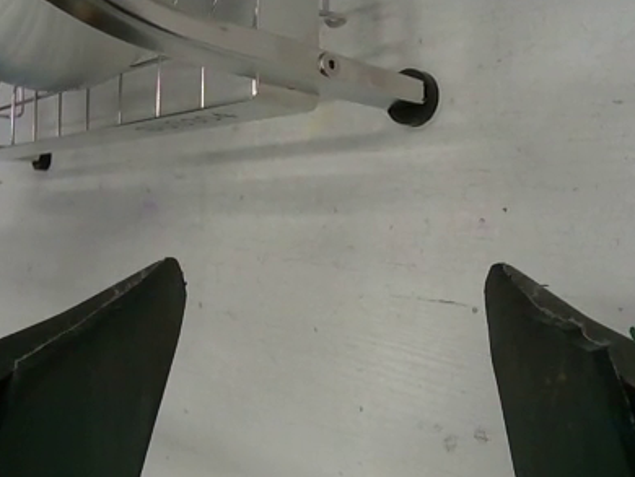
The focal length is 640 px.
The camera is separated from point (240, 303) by 0.355 meters.
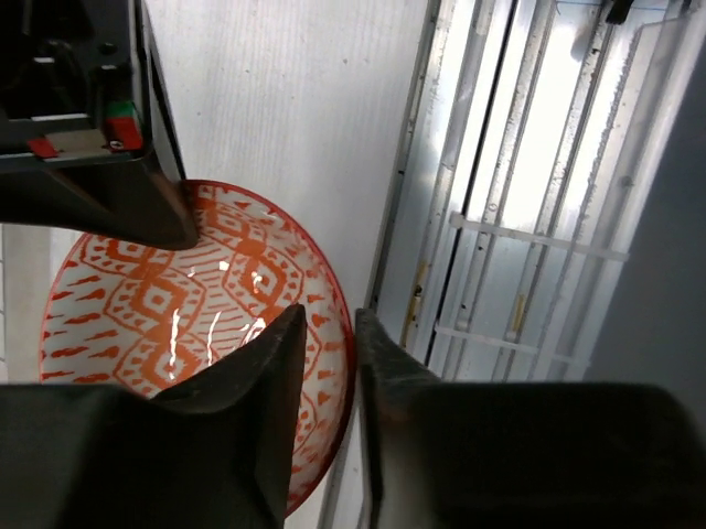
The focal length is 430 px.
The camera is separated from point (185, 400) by 0.070 meters.
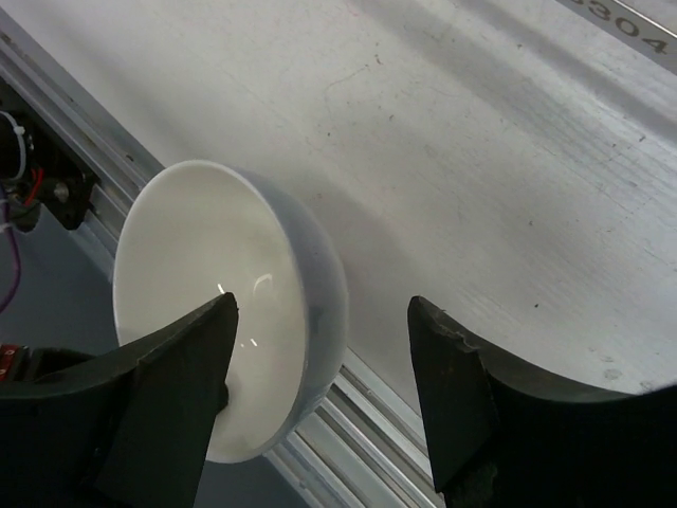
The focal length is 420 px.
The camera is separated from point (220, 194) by 0.184 meters.
